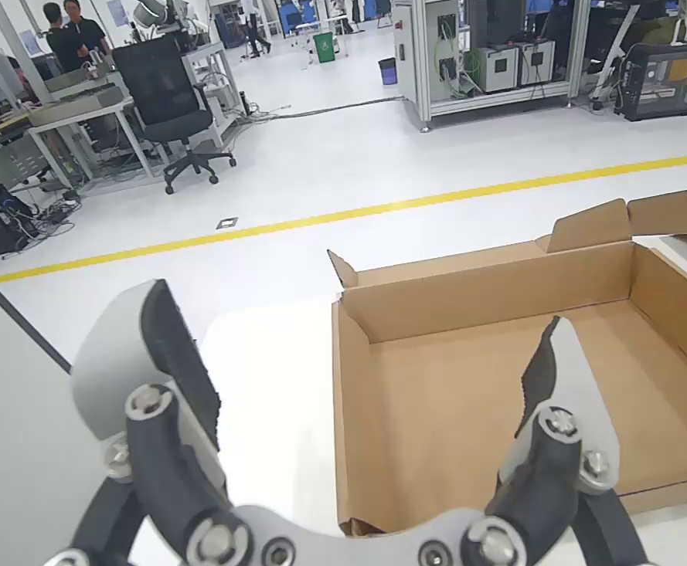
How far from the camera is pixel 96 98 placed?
3.01 meters

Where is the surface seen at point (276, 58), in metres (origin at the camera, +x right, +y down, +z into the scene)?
(-1.065, -3.560, 5.931)

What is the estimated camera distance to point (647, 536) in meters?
0.22

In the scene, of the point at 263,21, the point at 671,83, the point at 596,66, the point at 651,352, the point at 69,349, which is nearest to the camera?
the point at 651,352

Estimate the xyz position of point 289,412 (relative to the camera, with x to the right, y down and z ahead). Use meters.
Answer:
(-0.055, 0.132, 0.371)

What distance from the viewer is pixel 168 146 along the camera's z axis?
11.333ft

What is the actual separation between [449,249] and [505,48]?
6.443 feet

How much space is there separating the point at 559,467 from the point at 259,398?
35.6 cm

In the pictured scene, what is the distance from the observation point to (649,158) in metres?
2.04

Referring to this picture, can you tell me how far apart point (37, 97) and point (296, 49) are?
12.400 feet

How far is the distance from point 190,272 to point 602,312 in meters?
1.98

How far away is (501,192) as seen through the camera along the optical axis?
2.04m

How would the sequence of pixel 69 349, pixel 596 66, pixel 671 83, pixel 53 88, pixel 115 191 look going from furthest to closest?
1. pixel 53 88
2. pixel 115 191
3. pixel 596 66
4. pixel 671 83
5. pixel 69 349

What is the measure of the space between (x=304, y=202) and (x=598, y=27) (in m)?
2.62

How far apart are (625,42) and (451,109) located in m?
1.33

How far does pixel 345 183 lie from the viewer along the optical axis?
248.5 centimetres

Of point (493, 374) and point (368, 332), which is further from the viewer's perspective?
point (368, 332)

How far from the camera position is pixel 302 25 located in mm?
5961

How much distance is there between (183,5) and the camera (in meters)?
3.72

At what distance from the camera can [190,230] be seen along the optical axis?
2.42 metres

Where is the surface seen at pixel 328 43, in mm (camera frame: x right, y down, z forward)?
(-229, -3540, 5518)

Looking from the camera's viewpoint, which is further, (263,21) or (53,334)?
(263,21)
